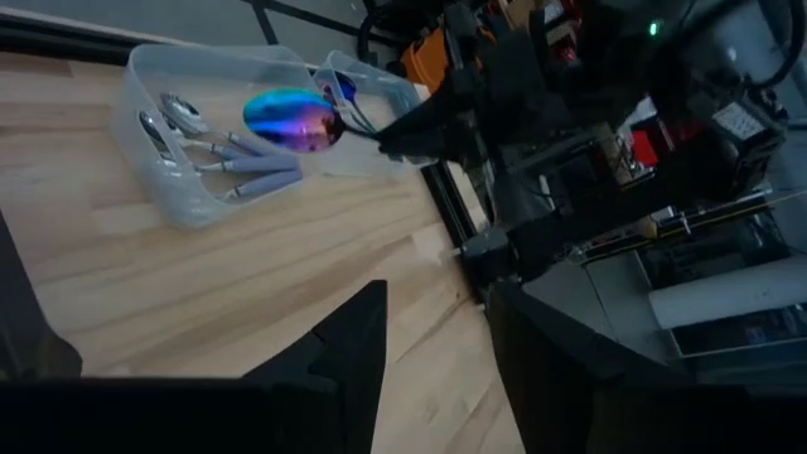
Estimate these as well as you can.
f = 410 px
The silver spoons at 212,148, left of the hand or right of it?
left

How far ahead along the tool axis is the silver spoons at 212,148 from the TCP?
about 0.312 meters

